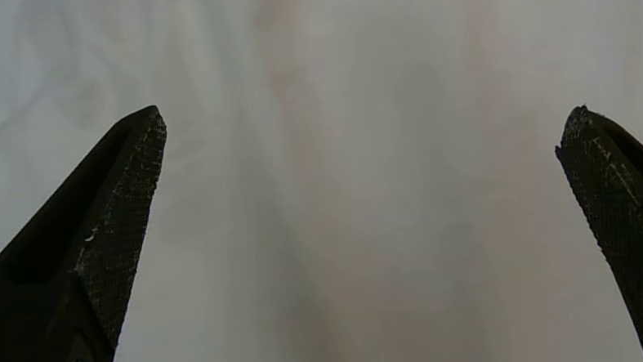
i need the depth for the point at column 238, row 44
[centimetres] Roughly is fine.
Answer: about 22 cm
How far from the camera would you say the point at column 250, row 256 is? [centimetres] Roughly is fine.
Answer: about 20 cm
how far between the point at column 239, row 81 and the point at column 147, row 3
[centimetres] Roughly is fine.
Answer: about 6 cm
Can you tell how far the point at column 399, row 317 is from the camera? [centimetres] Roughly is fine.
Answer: about 20 cm
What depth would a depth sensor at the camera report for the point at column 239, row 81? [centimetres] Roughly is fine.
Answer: about 21 cm
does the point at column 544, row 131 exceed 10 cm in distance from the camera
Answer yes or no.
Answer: yes
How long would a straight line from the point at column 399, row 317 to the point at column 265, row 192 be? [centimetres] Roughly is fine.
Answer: about 7 cm
